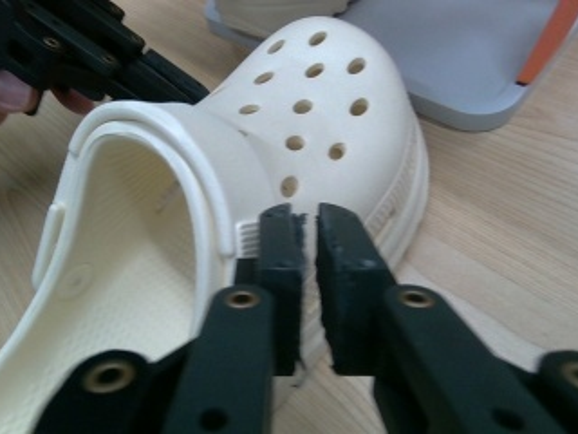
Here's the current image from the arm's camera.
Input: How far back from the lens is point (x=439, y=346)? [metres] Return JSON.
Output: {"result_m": 0.061}
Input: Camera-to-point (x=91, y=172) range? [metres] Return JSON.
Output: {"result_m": 0.130}
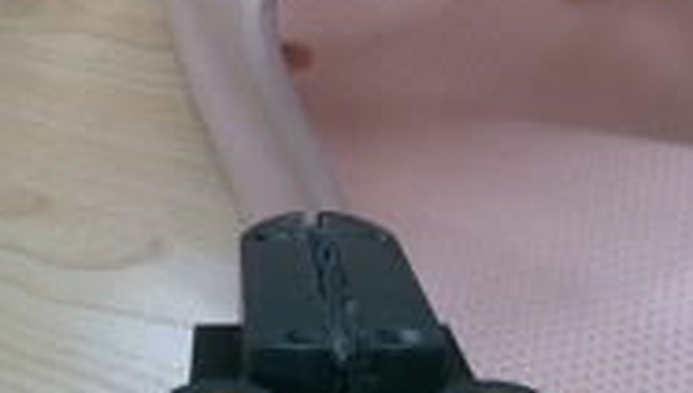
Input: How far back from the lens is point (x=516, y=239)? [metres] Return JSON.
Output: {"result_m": 0.168}
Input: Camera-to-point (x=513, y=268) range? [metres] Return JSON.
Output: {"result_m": 0.164}
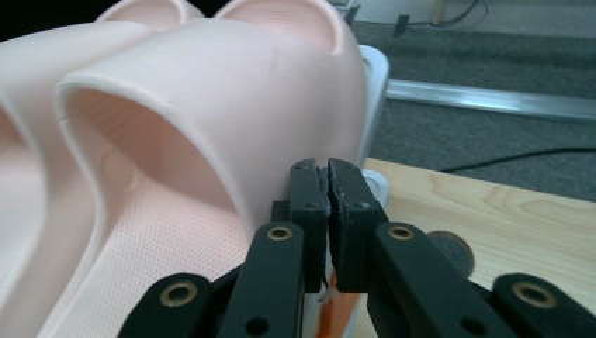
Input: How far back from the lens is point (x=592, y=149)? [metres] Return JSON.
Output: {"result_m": 0.895}
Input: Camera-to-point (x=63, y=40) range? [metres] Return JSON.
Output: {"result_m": 0.151}
